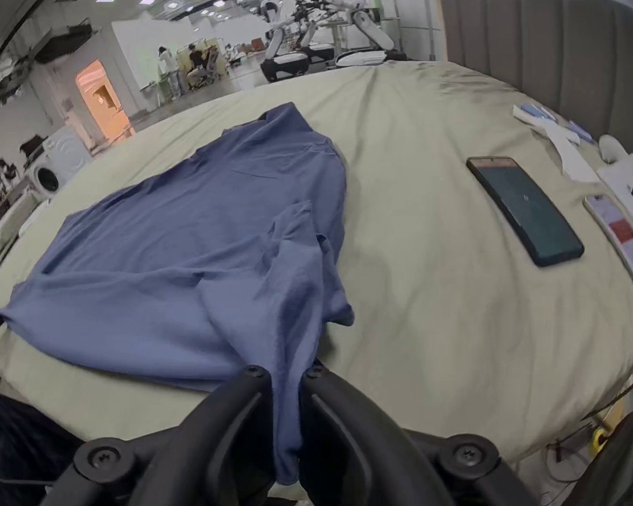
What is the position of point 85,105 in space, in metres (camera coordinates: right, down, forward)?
(-6.643, -4.457, 4.271)

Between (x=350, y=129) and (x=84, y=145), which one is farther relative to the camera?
(x=84, y=145)

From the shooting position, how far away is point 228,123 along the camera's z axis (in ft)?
1.771

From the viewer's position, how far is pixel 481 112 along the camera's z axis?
369 millimetres

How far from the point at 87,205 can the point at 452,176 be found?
0.764 m

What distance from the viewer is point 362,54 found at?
192.4 cm

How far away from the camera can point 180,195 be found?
0.320m

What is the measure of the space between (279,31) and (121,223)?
3991 mm

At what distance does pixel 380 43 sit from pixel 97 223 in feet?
8.950

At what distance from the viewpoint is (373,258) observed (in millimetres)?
200

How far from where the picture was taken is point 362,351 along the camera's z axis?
0.504 feet

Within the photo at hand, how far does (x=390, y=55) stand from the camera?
184.3cm

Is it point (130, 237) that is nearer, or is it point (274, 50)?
point (130, 237)

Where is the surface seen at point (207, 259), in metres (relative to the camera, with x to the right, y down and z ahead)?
(-0.091, 0.005, 0.196)

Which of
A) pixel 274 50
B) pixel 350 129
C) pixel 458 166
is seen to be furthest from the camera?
pixel 274 50

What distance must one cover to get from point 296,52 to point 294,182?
4092 mm

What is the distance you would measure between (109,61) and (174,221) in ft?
26.892

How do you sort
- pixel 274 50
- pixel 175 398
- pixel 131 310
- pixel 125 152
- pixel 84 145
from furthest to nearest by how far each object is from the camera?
1. pixel 274 50
2. pixel 84 145
3. pixel 125 152
4. pixel 131 310
5. pixel 175 398

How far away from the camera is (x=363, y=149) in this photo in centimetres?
32.1

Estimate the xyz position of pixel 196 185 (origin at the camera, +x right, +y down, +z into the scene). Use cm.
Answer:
(-17.5, -10.1, 33.0)

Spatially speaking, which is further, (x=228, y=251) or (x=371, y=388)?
(x=228, y=251)

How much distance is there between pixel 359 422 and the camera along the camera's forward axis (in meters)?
0.065

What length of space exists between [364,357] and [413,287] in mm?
63
